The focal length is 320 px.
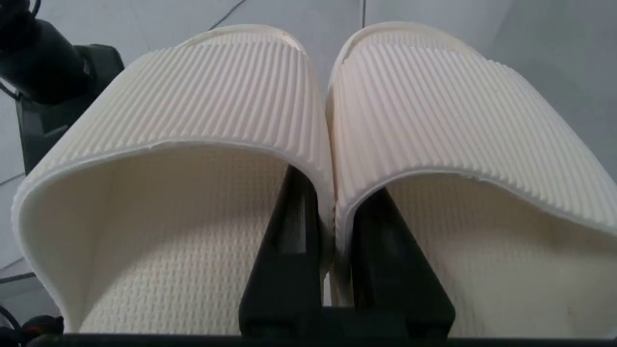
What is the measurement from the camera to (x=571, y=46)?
1.145ft

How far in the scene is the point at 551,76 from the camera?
0.34 m

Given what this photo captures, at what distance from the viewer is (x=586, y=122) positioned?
0.31 metres

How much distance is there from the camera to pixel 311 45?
0.89 meters

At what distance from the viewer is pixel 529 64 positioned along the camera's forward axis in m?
0.36

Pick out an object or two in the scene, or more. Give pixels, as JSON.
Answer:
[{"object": "white slippers", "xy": [415, 106]}]

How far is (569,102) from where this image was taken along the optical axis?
0.33m
